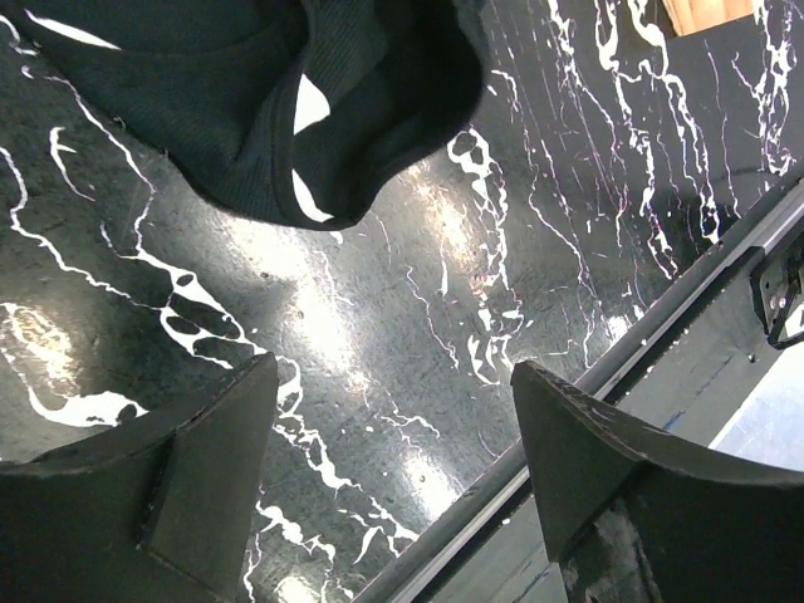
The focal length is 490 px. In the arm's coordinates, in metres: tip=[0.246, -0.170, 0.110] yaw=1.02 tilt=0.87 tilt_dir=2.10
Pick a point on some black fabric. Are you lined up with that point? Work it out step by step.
Black fabric: pixel (202, 76)
Going straight down, the gripper lands at: (298, 323)
Gap right in the picture ≈ -0.041 m
Gap up in the picture ≈ 0.104 m
Picture right, in the arm's axes = (cos(yaw), sin(yaw)) = (cos(1.02), sin(1.02)) = (0.523, 0.852)
Picture up, in the arm's axes = (-sin(yaw), cos(yaw)) = (-0.852, 0.523)
Move = gap right * picture right + gap up * picture up = -0.041 * (0.523, 0.852) + 0.104 * (-0.852, 0.523) = (-0.110, 0.019) m
Goal = tip + move = (0.246, -0.170) + (-0.110, 0.019) = (0.136, -0.151) m
Distance to move = sqrt((-0.110)^2 + 0.019^2) = 0.112 m
Lined up (within 0.02 m)? 0.112 >= 0.02, so no
